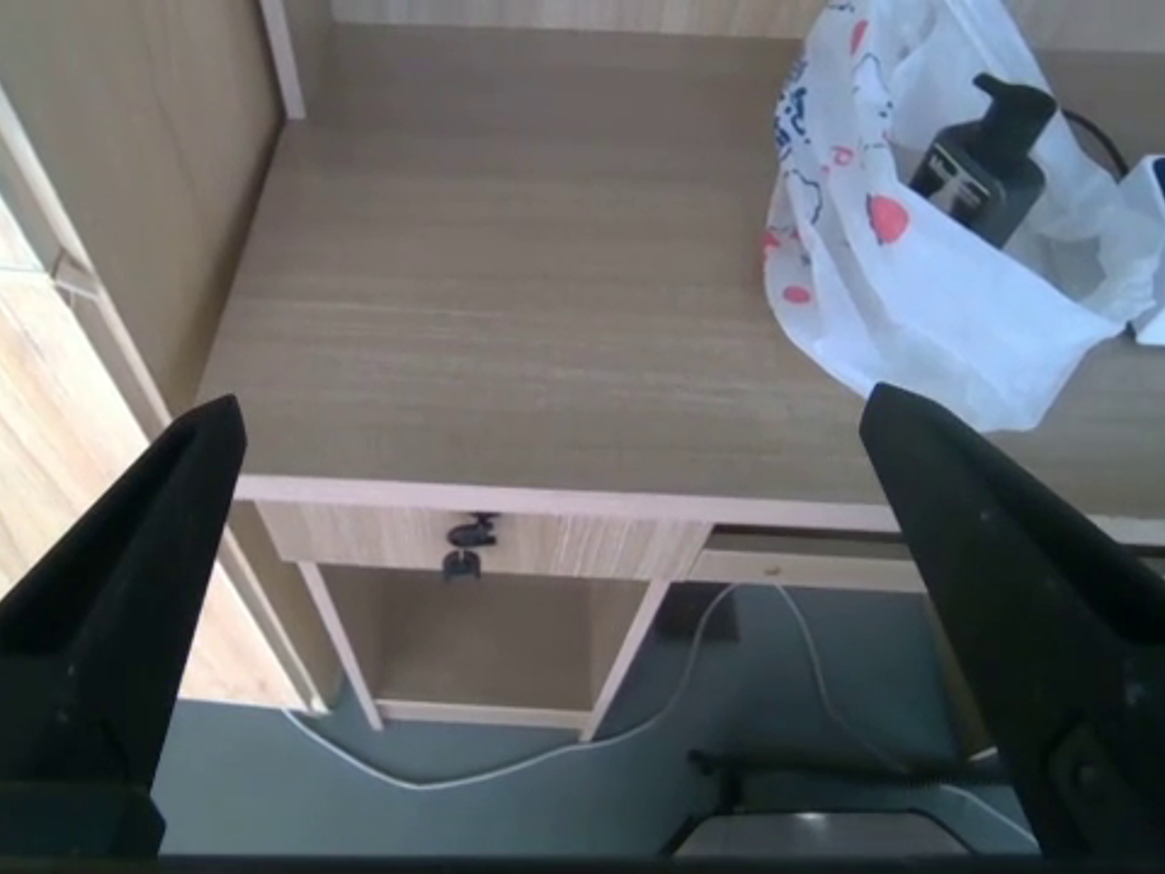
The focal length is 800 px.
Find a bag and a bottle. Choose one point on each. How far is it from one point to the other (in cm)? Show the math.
Bag: pixel (938, 314), depth ~ 42.7 cm
Bottle: pixel (979, 180), depth ~ 45.1 cm
Gap across the image ~ 8.9 cm
Depth gap = 45.1 - 42.7 = 2.4 cm
Distance = sqrt(gap across the image**2 + depth gap**2) = sqrt(8.9**2 + 2.4**2) = 9.2 cm
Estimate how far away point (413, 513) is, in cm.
47.9
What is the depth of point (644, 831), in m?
0.996
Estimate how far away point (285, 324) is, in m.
0.504
